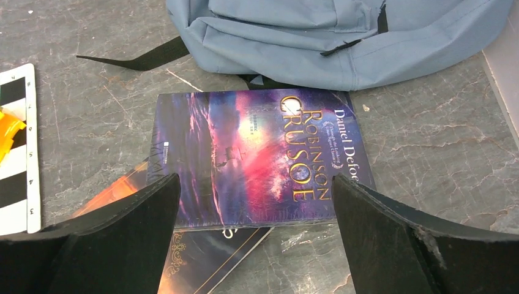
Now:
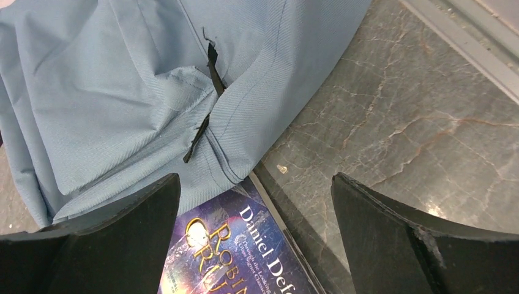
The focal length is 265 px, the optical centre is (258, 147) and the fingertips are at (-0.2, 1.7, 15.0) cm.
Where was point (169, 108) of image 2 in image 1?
[335, 18]
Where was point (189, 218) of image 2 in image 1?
[288, 94]
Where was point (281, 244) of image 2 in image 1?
[358, 141]
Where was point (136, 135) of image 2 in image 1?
[298, 17]
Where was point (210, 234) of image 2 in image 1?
[303, 110]
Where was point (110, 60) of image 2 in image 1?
out of view
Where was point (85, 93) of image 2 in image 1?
out of view
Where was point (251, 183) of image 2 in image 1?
[349, 100]
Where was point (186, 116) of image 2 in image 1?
[338, 32]
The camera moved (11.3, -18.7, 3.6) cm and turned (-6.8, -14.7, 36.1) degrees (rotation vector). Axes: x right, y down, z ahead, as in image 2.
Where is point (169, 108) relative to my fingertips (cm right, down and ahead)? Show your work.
Match in image 1: (335, 18)
Lens distortion: small
Without the rotation = (335, 18) rotated by (6.8, 14.7, -36.1) degrees = (300, -80)
Parallax in y = -80 - 108 = -188 px
Pixels from centre = -80 - 147 = -227 px
Depth = (focal length * move down - pixels from centre * move ahead) / parallax = (265 * (-18.7) - (-227) * 3.6) / (-188) = (-4955.5 - (-817.2)) / (-188) = -4138.3 / (-188) = 22.0 cm
Right of the camera = (x - centre x) * depth / focal length = (169 - 258) * 22.0 / 265 = -7.4 cm
Down from the camera = (y - centre y) * depth / focal length = (108 - 147) * 22.0 / 265 = -3.2 cm
From the fingertips = (right, down, depth) - fingertips = (-7.4, -3.2, 22.0) - (-0.2, 1.7, 15.0) = (-7.2, -4.9, 7.0) cm
Between the fingers? no
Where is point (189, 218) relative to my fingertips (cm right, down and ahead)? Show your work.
Match in image 1: (288, 94)
Lens distortion: small
Without the rotation = (288, 94) rotated by (6.8, 14.7, -36.1) degrees = (307, 29)
Parallax in y = 29 - 218 = -189 px
Pixels from centre = 29 - 147 = -118 px
Depth = (focal length * move down - pixels from centre * move ahead) / parallax = (265 * (-18.7) - (-118) * 3.6) / (-189) = (-4955.5 - (-424.8)) / (-189) = -4530.7 / (-189) = 24.0 cm
Right of the camera = (x - centre x) * depth / focal length = (189 - 258) * 24.0 / 265 = -6.2 cm
Down from the camera = (y - centre y) * depth / focal length = (218 - 147) * 24.0 / 265 = 6.4 cm
From the fingertips = (right, down, depth) - fingertips = (-6.2, 6.4, 24.0) - (-0.2, 1.7, 15.0) = (-6.0, 4.7, 9.0) cm
Between the fingers? no
